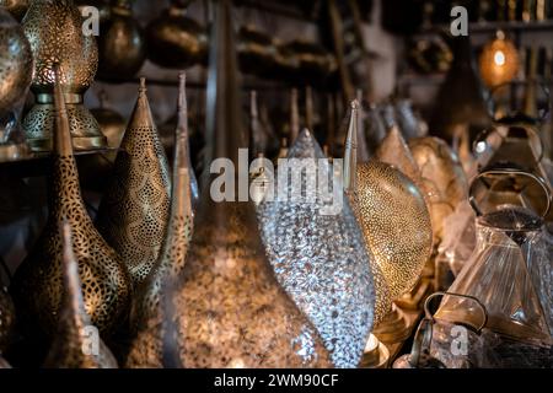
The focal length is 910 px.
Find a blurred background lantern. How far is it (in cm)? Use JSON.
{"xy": [499, 62], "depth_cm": 336.0}
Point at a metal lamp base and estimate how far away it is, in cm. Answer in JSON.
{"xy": [76, 122], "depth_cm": 170.4}
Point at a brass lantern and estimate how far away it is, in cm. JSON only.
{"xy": [167, 258], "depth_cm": 142.0}
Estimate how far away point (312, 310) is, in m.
1.468
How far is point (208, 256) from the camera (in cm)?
136.1
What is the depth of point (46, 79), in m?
1.653
